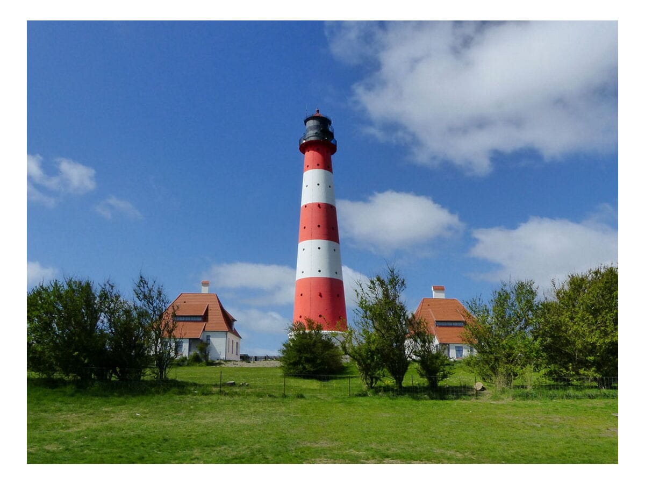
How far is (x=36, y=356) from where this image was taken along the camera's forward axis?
2134 cm

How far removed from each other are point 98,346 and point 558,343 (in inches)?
889

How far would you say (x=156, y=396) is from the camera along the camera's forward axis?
20.1 m

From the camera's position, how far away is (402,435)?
13477mm

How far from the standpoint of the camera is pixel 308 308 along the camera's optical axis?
3850 centimetres

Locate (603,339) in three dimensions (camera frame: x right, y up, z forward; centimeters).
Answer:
(1391, -483, 2436)

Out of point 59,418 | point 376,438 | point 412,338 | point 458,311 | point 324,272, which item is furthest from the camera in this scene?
point 458,311

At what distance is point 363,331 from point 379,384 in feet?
10.5

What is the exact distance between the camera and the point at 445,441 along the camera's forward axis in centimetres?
1280

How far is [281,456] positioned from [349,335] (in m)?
12.7

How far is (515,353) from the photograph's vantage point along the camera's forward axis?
2400 cm

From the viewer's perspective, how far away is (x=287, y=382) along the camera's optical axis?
27.5 meters

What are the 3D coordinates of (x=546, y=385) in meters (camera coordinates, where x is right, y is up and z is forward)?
(11.13, -7.15, 24.45)

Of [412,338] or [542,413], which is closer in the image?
[542,413]

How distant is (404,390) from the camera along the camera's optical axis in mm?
22641

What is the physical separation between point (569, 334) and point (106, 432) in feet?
72.1

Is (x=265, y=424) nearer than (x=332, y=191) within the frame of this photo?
Yes

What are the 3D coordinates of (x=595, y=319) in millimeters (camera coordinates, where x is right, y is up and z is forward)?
(14134, -4016, 25438)

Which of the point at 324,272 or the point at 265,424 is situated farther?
the point at 324,272

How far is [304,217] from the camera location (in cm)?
4038

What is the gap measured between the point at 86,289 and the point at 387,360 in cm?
1450

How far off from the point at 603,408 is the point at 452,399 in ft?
18.9

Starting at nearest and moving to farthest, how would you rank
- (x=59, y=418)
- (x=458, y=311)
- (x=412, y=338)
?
(x=59, y=418)
(x=412, y=338)
(x=458, y=311)
